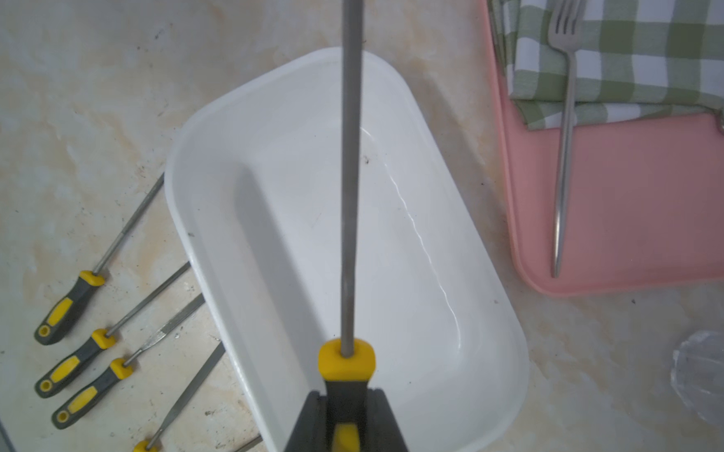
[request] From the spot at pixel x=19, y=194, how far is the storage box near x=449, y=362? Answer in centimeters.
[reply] approx. 39.5 cm
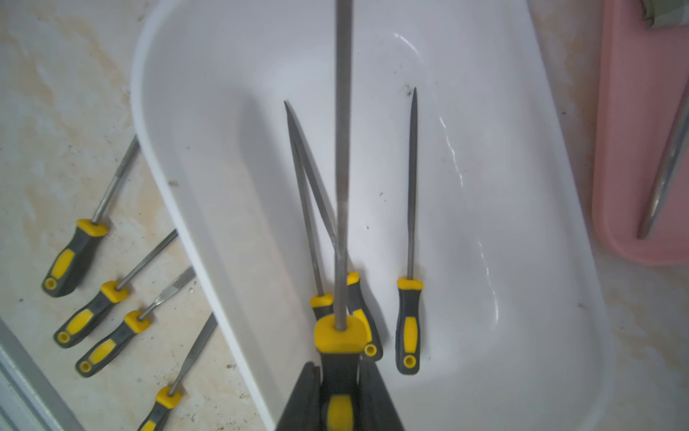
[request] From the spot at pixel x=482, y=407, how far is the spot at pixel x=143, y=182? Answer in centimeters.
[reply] approx. 27.1 cm
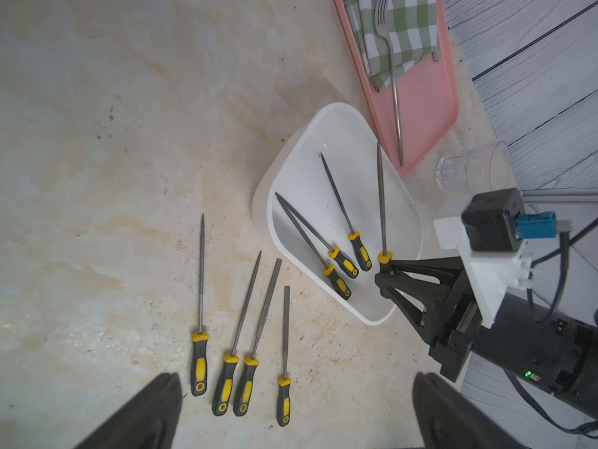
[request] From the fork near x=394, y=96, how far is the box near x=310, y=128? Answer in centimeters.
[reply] approx. 21.1 cm
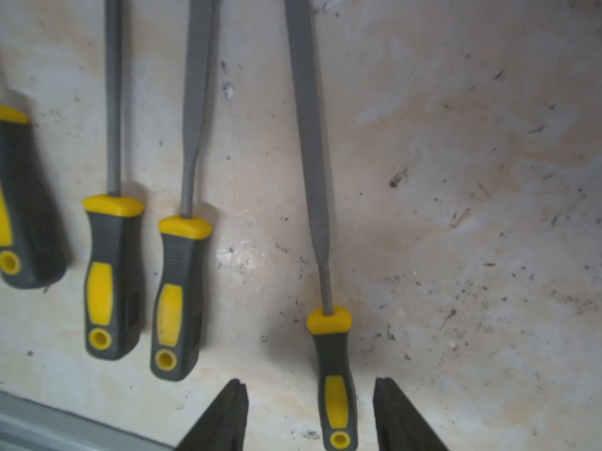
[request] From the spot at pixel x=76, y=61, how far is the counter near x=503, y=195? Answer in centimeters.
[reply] approx. 15.2 cm
